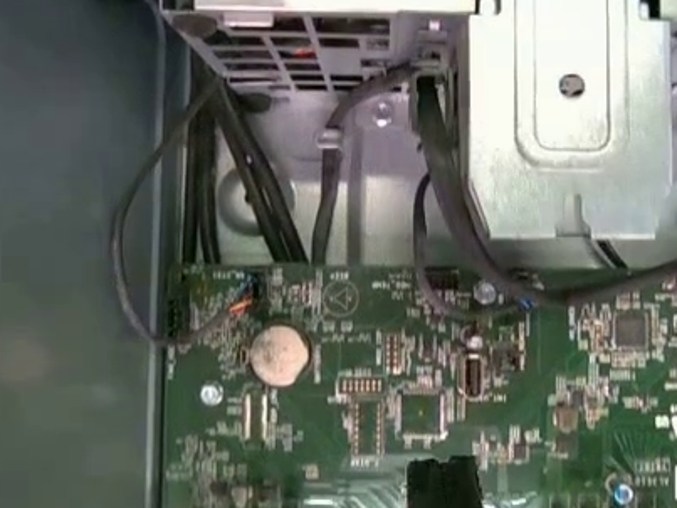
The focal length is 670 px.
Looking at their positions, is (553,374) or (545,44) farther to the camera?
(553,374)

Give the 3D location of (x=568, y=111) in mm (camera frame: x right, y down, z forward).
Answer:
(53, -33, 149)

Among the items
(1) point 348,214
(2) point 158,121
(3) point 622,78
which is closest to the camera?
(3) point 622,78

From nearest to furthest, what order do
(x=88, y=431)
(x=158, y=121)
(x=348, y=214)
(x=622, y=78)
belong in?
(x=622, y=78)
(x=88, y=431)
(x=158, y=121)
(x=348, y=214)

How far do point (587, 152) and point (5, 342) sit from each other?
0.438ft

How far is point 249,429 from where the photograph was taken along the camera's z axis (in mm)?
238

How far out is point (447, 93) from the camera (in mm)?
172

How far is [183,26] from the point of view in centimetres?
16.8

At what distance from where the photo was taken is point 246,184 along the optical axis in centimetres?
24.5

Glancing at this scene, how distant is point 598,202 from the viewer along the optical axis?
14.9 cm

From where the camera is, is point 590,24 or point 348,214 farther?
point 348,214

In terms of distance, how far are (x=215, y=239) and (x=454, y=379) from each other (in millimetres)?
101

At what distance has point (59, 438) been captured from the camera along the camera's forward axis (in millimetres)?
172

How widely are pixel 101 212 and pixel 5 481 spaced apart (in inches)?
2.84

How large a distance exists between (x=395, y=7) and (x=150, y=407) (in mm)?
154

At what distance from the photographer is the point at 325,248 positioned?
0.248 metres

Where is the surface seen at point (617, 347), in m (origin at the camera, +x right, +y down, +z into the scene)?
(0.098, 0.033, 0.229)

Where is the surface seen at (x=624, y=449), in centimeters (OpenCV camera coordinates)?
(10.0, 6.9, 22.9)

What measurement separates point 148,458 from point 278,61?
13.7cm

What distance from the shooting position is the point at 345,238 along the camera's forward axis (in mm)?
250

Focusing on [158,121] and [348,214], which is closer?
[158,121]

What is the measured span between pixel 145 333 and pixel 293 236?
6.5 cm

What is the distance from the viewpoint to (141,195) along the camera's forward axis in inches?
8.57
